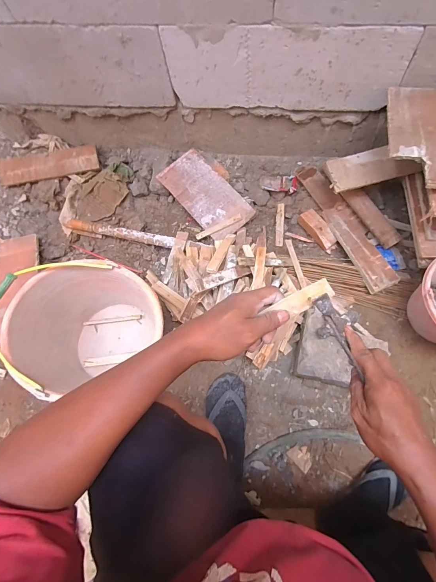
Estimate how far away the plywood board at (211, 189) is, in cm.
96.2
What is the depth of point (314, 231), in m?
0.93
